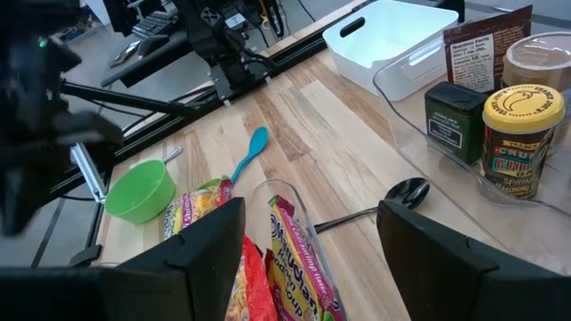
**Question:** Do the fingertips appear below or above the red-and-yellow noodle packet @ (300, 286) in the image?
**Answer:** In the image, the fingertips are above the red-and-yellow noodle packet @ (300, 286).

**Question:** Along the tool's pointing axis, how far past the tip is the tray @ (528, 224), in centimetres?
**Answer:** That'd be 13.7 cm.

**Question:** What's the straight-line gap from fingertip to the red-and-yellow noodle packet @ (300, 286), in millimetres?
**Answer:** Estimated at 133 mm.

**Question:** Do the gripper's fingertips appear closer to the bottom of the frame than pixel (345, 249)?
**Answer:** Nope.

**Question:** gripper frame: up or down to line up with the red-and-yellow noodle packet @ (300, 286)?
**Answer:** Go down.

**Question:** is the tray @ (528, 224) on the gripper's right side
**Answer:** yep

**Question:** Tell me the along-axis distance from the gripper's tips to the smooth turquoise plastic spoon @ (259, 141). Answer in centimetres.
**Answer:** About 40.2 cm, forward only.

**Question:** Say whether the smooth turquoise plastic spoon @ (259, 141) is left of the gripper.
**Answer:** yep

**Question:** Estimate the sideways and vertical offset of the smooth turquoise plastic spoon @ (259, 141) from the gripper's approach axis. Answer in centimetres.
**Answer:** You'd move 5.8 cm left and 9.3 cm down.

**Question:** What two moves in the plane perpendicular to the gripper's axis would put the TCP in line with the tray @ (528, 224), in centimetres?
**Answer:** You'd move 21.8 cm right and 9.5 cm down.

